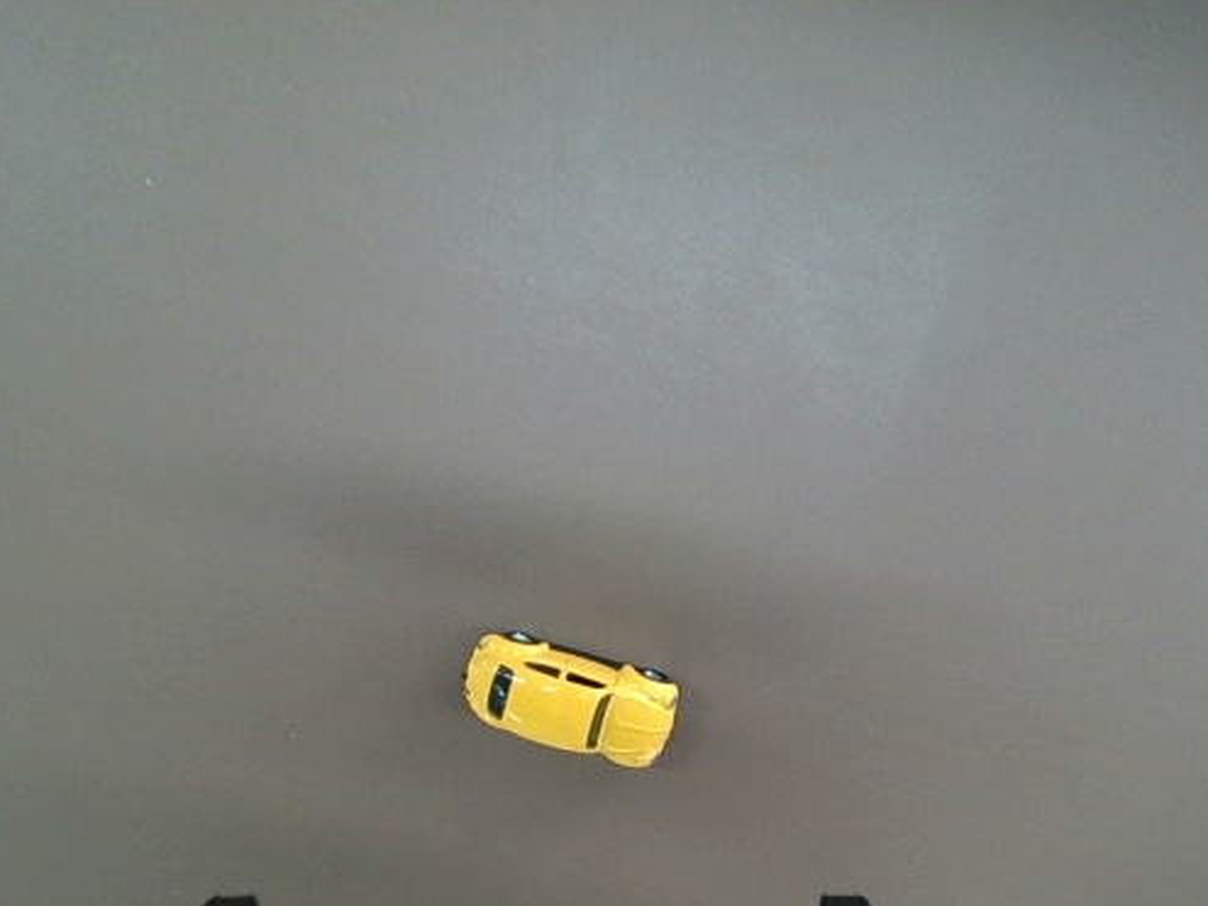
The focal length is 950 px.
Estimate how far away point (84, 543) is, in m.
0.484
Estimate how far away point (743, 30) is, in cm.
42.9
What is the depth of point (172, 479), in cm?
47.6
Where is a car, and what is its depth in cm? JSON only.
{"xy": [574, 699], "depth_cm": 45.2}
